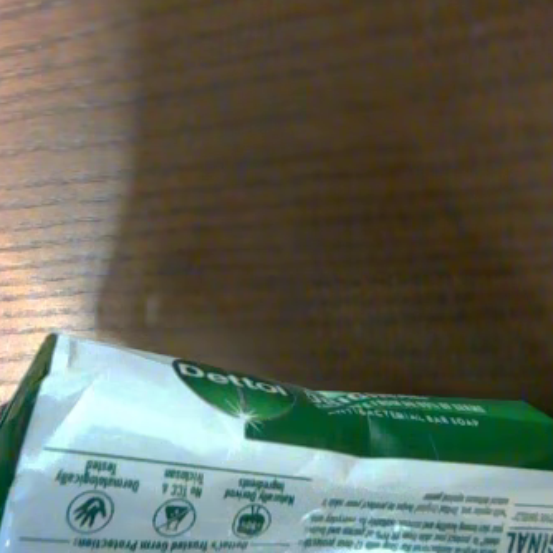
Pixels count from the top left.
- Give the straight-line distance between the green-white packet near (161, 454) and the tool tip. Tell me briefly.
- Close to 1.2 inches.
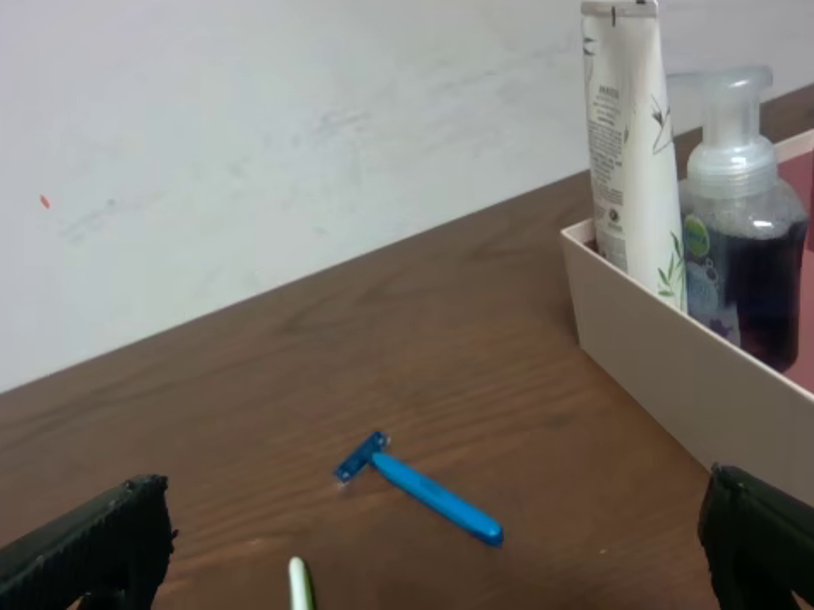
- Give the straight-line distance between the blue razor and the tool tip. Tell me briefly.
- Close to 8.1 inches.
